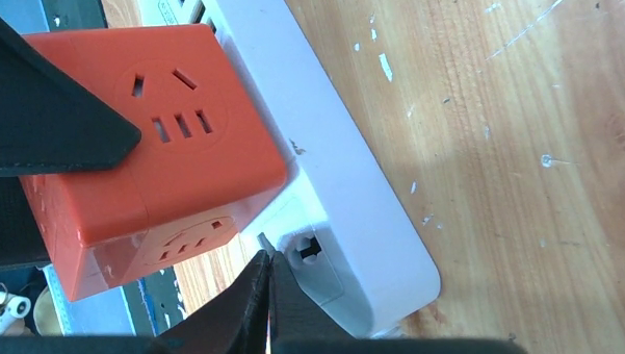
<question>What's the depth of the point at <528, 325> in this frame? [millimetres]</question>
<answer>122 mm</answer>
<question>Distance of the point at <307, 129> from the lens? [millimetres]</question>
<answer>142 mm</answer>
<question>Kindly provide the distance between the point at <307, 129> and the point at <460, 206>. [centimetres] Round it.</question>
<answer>5 cm</answer>
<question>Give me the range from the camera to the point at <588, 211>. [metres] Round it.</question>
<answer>0.11 m</answer>
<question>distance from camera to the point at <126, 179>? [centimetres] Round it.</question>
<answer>10 cm</answer>
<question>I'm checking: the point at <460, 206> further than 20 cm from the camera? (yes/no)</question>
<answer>No</answer>
